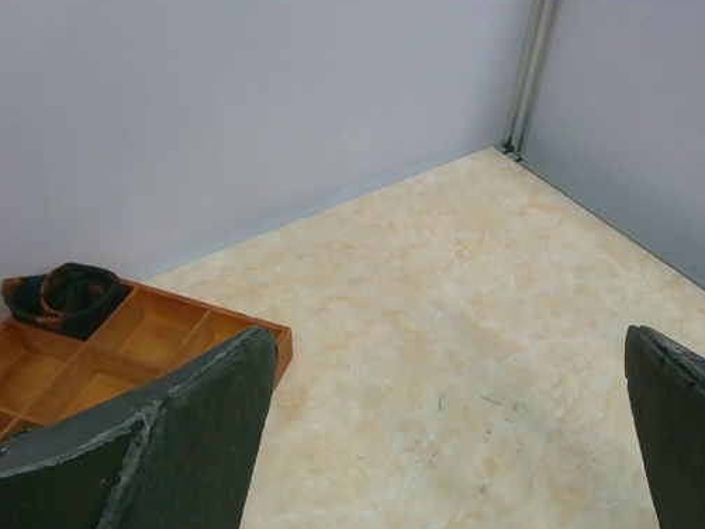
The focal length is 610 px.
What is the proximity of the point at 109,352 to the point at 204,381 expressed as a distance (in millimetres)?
553

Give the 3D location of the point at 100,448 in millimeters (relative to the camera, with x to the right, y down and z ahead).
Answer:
(-32, 23, 83)

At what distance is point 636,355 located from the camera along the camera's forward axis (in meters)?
0.131

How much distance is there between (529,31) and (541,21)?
0.024 metres

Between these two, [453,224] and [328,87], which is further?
[453,224]

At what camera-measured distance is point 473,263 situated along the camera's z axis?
79.8 cm

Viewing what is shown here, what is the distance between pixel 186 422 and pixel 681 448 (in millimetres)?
88

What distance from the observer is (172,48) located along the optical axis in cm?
63.9

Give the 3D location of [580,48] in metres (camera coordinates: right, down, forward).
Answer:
(0.347, -0.331, 0.885)

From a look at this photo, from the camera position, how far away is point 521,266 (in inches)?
31.41

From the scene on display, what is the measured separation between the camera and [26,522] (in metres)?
0.067

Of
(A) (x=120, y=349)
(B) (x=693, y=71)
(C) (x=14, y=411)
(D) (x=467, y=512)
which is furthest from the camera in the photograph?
(B) (x=693, y=71)

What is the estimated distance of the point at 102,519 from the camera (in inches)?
3.18

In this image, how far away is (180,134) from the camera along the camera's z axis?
2.292 ft

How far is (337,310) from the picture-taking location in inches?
28.80

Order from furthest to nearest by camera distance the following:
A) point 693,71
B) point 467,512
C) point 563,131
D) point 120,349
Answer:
1. point 563,131
2. point 693,71
3. point 120,349
4. point 467,512

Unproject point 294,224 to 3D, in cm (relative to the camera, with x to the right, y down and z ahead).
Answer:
(-7.5, -5.4, 84.7)

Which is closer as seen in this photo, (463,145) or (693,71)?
(693,71)

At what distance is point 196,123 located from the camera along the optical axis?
0.701m

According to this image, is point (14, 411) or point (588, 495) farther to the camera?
point (14, 411)

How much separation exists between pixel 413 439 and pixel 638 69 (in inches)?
24.01

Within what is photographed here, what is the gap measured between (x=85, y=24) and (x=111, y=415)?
57.7cm

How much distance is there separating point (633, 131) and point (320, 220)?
48.3 centimetres
